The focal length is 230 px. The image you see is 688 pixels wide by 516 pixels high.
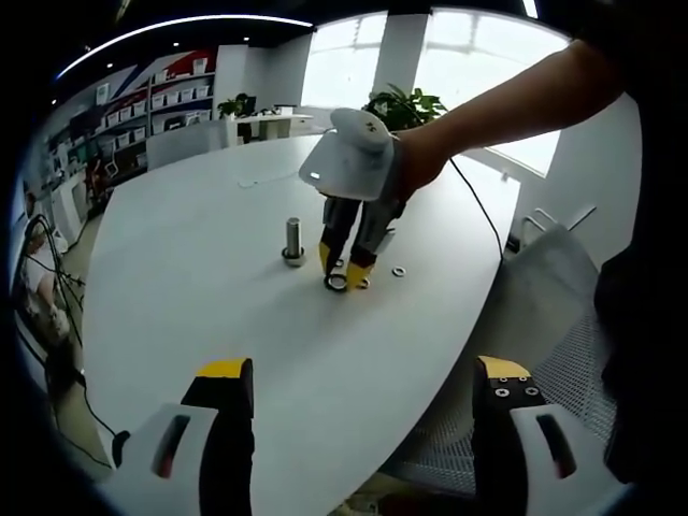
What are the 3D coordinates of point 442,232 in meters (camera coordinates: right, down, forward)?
(0.187, -0.066, 0.460)

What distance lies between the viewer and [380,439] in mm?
155

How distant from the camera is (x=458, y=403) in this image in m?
0.186

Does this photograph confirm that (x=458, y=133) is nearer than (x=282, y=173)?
Yes

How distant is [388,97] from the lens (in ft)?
2.494

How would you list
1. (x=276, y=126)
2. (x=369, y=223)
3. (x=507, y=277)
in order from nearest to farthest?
1. (x=369, y=223)
2. (x=507, y=277)
3. (x=276, y=126)

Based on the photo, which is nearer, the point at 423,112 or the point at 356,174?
the point at 356,174

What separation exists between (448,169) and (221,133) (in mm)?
1141

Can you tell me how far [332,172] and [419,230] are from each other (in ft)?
1.061

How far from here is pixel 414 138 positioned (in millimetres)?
206

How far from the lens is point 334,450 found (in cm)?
14.2

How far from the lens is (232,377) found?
0.269 feet

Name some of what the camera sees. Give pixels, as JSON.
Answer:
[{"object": "potted plant", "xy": [403, 108]}, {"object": "grey mesh chair", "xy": [538, 323]}]

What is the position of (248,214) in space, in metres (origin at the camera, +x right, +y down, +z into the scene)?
(-0.210, -0.097, 0.409)

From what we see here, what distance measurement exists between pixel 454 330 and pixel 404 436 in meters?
0.151

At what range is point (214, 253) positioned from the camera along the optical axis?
308 mm

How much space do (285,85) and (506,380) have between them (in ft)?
14.077

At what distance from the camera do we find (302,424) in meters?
0.157
